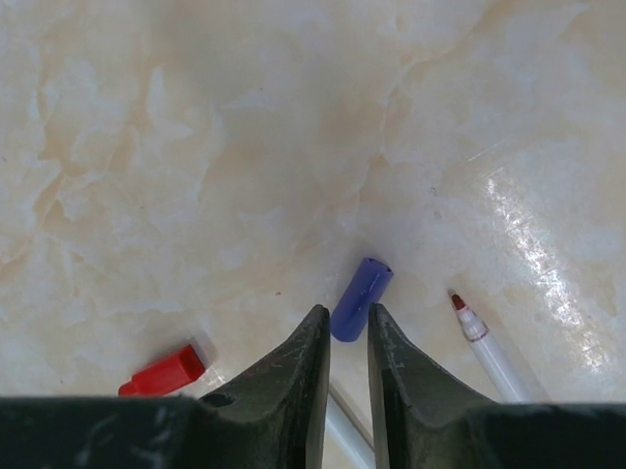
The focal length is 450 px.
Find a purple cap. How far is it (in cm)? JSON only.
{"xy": [361, 298], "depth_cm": 16.1}
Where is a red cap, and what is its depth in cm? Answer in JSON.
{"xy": [162, 372], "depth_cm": 17.3}
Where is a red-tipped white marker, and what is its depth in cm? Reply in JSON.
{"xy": [489, 351], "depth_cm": 16.0}
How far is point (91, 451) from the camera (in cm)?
3.2
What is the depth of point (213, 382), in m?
0.183
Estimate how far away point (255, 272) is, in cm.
17.2
